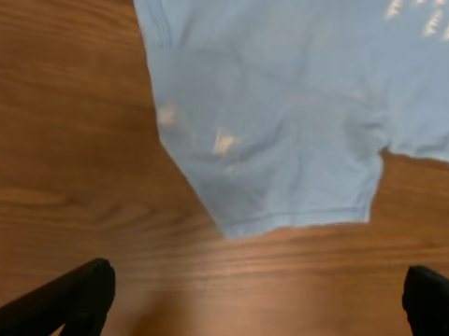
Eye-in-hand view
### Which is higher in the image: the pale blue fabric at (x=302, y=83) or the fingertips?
The pale blue fabric at (x=302, y=83).

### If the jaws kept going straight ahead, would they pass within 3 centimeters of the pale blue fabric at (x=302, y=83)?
No.

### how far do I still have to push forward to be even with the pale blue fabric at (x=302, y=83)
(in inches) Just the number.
7.9

